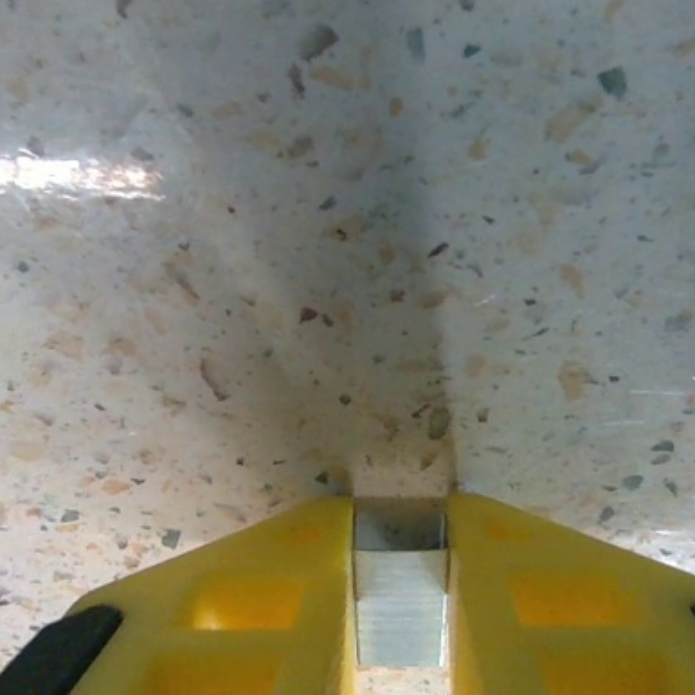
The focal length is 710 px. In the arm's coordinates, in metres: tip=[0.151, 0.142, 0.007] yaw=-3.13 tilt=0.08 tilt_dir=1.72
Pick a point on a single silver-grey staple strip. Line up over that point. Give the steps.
Single silver-grey staple strip: at (402, 609)
Spot straight below the gripper: (402, 531)
Error right in the image ≈ 0.000 m
Error up in the image ≈ -0.009 m
Image right, in the arm's axes = (cos(yaw), sin(yaw)) = (cos(-3.13), sin(-3.13)) = (-1.000, -0.012)
Image up, in the arm's axes = (-sin(yaw), cos(yaw)) = (0.012, -1.000)
Move = error right × image right + error up × image up = 0.000 × (-1.000, -0.012) + (-0.009) × (0.012, -1.000) = (0.000, 0.009) m
Target = tip + move = (0.151, 0.142) + (0.000, 0.009) = (0.151, 0.151) m
Length of the move = √(0.000² + 0.009²) = 0.009 m
Lined up to begin with (within 0.02 m)? 0.009 < 0.02, so yes
